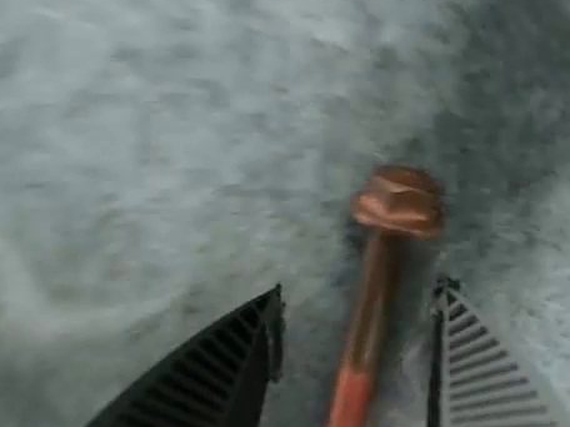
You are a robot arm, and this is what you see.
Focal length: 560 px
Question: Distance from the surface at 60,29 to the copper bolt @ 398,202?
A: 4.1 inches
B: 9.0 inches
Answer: A: 4.1 inches

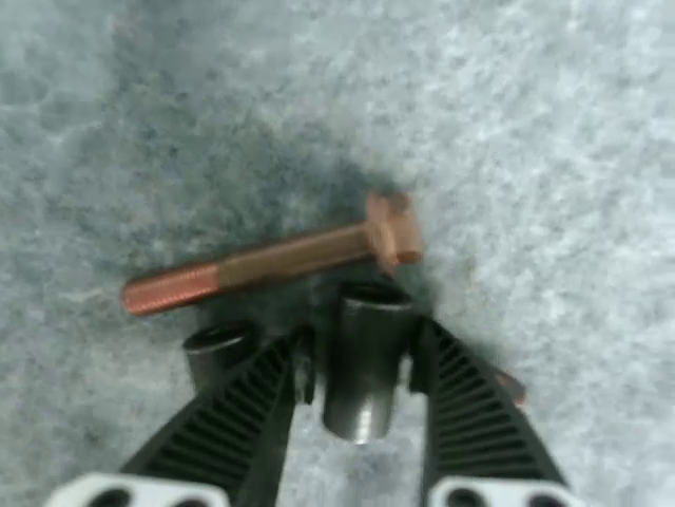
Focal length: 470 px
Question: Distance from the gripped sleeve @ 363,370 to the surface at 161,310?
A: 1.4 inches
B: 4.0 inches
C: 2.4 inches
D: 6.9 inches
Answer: C: 2.4 inches

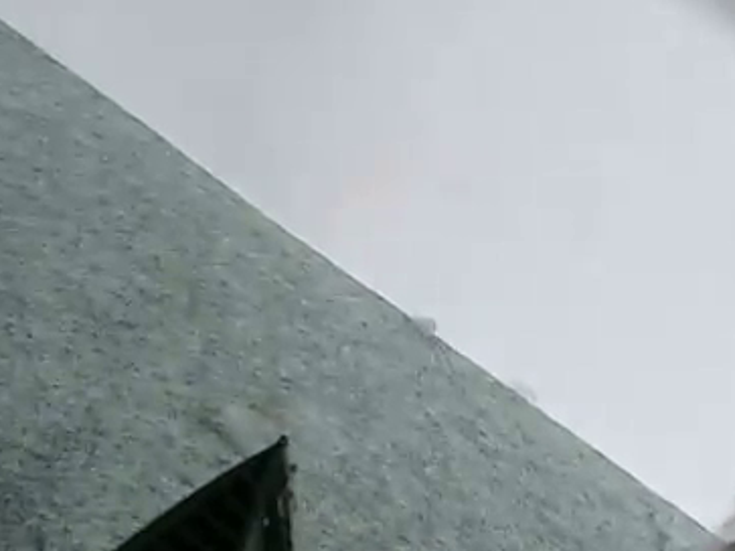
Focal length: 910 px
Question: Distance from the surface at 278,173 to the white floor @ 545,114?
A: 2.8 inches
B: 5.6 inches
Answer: B: 5.6 inches

